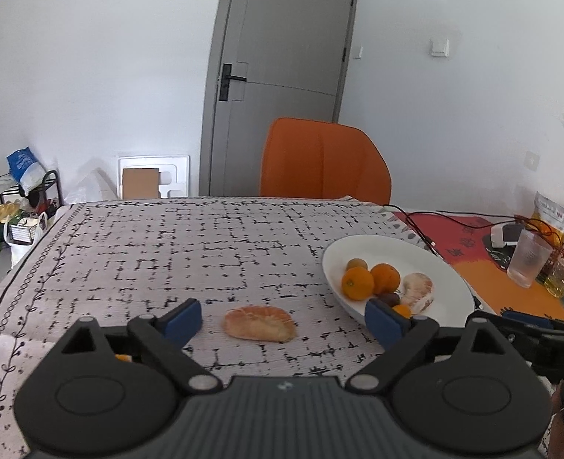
how far away is the spot at [309, 25] from the camera in this shot
No need to be exact.
56 inches

What distance separates the spot at [281, 70] from the camera? No need to be exact.
60 inches

Give me the range from the camera to the spot at [337, 360]. No need to be exact.
9 inches

The spot at [295, 144] vs the spot at [285, 256], which is nearer the lens?
The spot at [285, 256]

